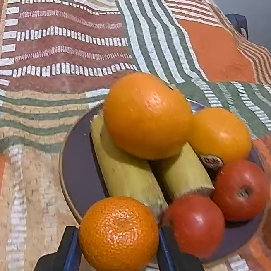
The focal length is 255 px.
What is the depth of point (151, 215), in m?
0.114
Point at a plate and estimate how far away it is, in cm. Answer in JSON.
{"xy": [78, 166], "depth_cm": 20.8}
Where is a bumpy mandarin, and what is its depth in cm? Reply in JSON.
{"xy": [118, 235], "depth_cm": 10.1}
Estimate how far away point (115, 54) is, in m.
0.343
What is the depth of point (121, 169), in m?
0.186
